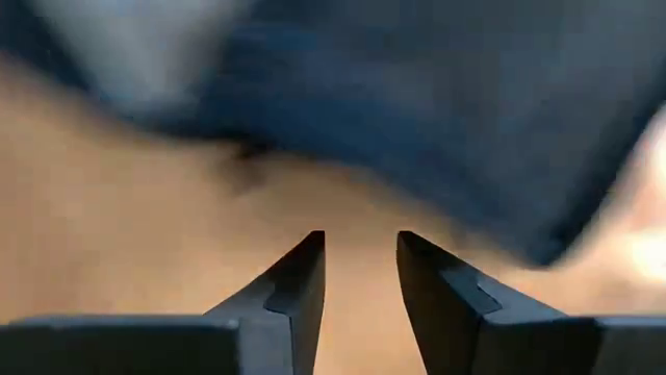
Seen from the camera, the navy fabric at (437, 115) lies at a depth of 16.5 cm.
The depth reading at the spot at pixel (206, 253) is 15.5 cm.
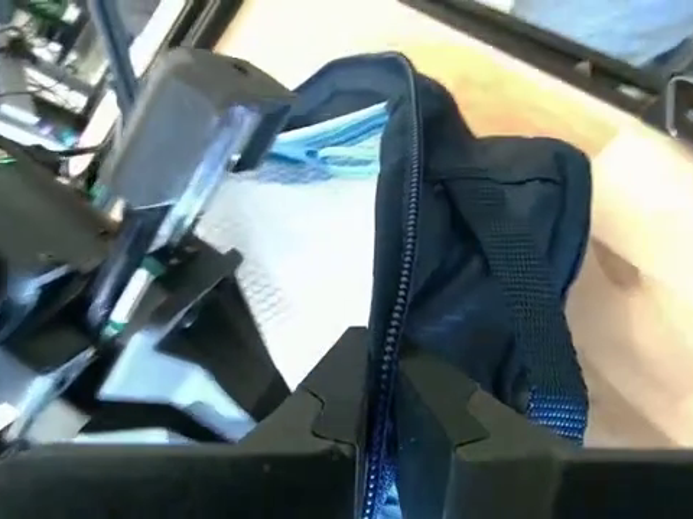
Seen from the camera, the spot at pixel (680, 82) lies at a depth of 16.4 cm.
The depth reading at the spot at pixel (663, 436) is 17.4 cm.
